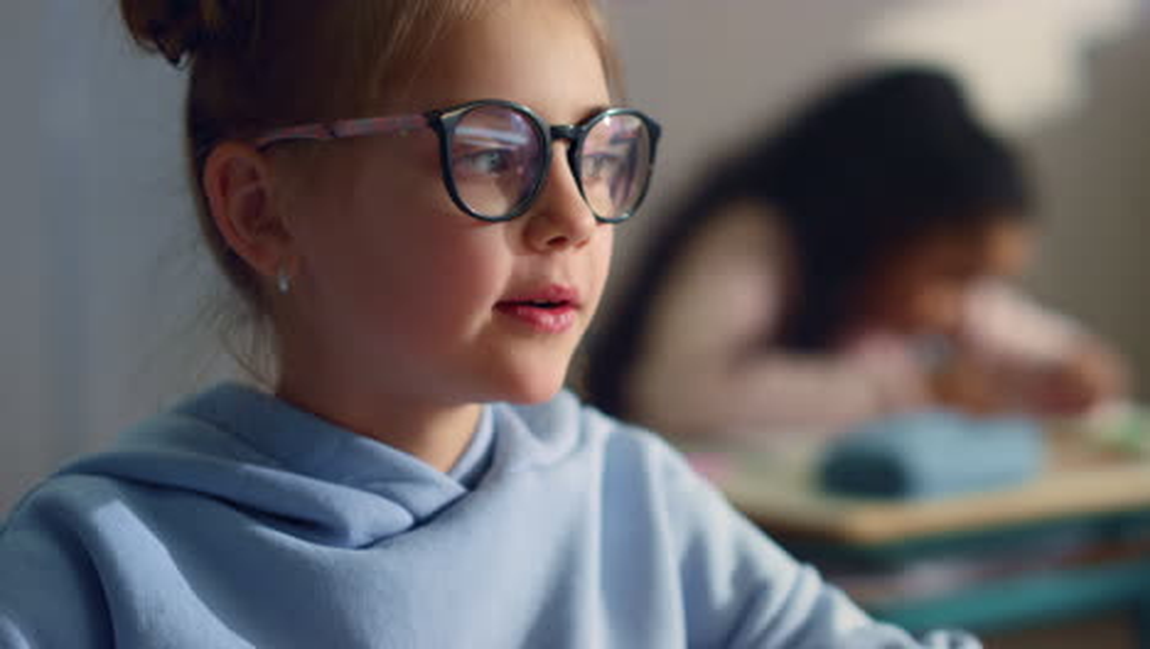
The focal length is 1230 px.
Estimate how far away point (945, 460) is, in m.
1.630
